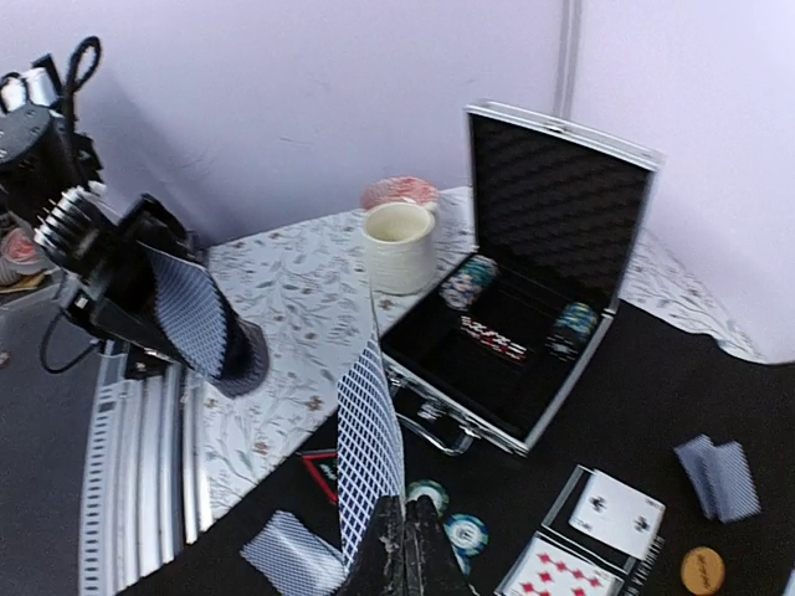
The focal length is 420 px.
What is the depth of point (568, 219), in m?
0.431
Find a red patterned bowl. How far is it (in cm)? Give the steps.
Location: (404, 189)
Endpoints: (363, 192), (437, 194)
Size in pixels = sqrt((437 - 363)^2 + (194 - 192)^2) = 74 px
Actual size ≈ 11.4 cm
Distance = focal length * actual size / size in pixels = 420 * 11.4 / 74 = 64.7 cm
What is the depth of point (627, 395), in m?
0.416
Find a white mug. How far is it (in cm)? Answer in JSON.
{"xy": [406, 248], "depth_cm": 50.3}
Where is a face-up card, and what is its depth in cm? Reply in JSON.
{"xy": [614, 512], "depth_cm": 33.0}
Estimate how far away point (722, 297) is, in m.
0.491
